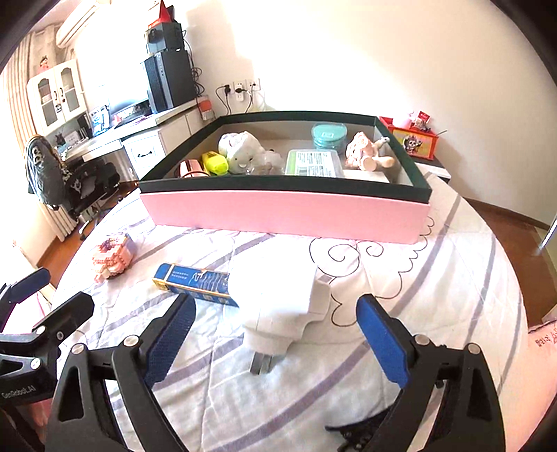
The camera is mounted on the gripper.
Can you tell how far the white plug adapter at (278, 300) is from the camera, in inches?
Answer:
Around 4.1 in
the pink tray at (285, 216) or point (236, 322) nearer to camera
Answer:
Point (236, 322)
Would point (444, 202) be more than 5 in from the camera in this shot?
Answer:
Yes
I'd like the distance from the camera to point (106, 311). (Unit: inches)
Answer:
Around 5.7 in
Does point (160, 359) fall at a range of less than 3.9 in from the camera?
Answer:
Yes
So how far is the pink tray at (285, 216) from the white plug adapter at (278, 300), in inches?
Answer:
Around 3.6 in
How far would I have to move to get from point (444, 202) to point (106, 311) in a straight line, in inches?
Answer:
Around 15.4 in
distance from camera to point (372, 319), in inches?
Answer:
Around 3.4 in
